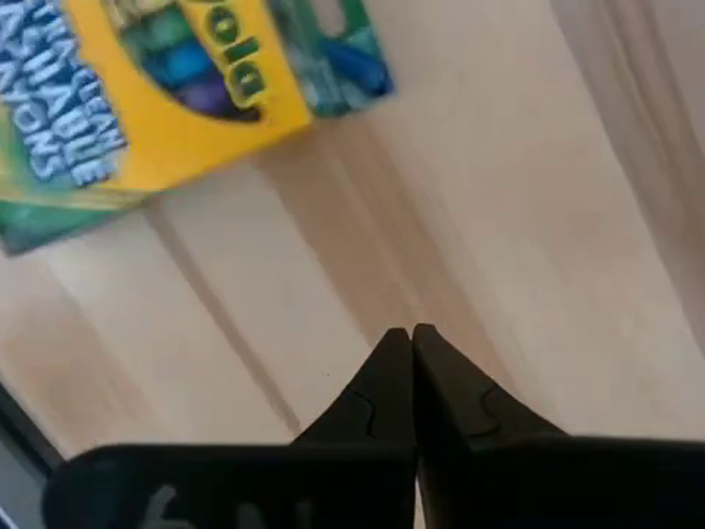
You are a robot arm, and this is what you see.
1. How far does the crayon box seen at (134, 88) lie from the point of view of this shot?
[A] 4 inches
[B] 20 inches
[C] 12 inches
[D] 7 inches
A
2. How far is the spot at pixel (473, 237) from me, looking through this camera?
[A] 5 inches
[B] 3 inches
A
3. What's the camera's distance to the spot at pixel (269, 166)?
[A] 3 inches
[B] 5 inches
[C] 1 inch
B
